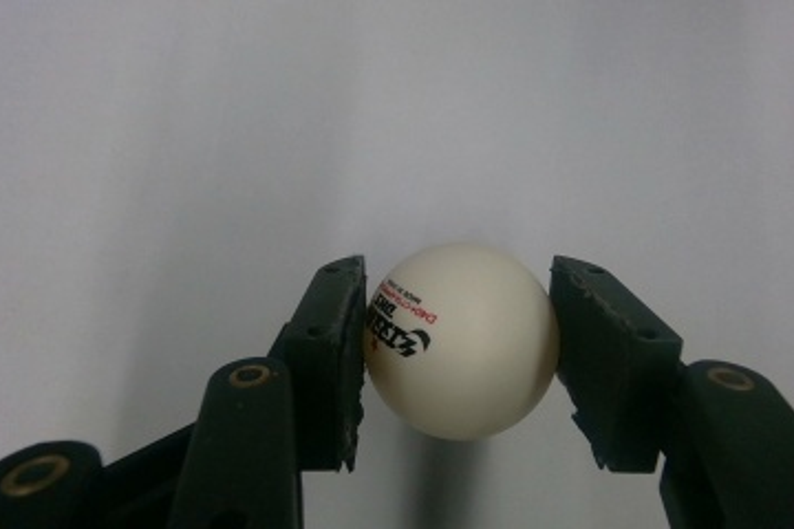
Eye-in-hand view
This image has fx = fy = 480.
Measured across, the ball located at (462, 336) comes to 0.033 meters.
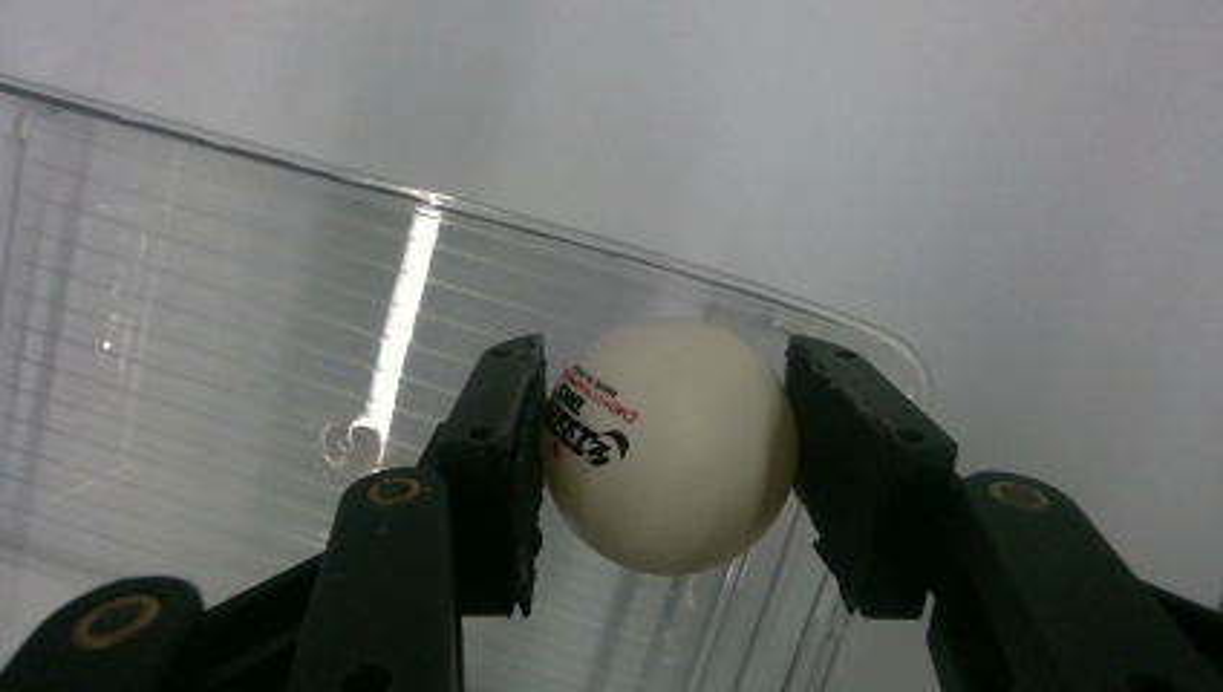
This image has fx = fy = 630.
Measured across, the white ping-pong ball located at (664, 445) comes to 0.034 meters.
